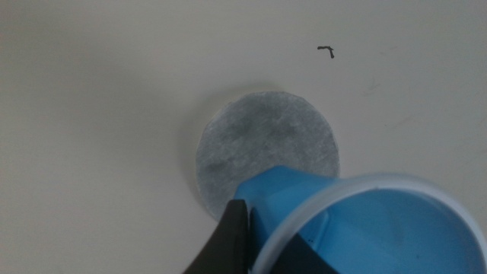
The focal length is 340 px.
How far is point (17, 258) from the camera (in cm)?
18.4
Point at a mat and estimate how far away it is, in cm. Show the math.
Pixel: (265, 144)
Edge pixels: (196, 170), (326, 123)
Span in pixels = √((326 - 196)² + (170 - 123)²) = 138 px
Real span ≈ 8.5 cm
Depth = focal length · real span / span in pixels = 340 · 8.5 / 138 = 20.9 cm
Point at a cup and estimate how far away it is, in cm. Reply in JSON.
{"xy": [365, 227], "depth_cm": 18.4}
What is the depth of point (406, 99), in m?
0.23
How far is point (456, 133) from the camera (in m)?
0.23
